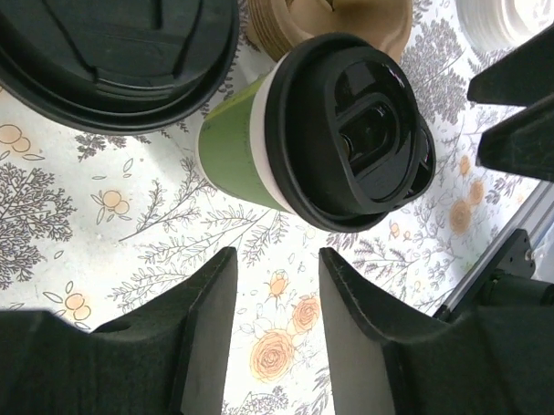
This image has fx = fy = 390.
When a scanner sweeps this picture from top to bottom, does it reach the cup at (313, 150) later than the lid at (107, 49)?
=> Yes.
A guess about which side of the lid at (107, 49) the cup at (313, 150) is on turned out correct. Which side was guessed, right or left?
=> Right.
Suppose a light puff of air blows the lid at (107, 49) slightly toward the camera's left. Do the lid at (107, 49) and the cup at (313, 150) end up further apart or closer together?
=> Further apart.
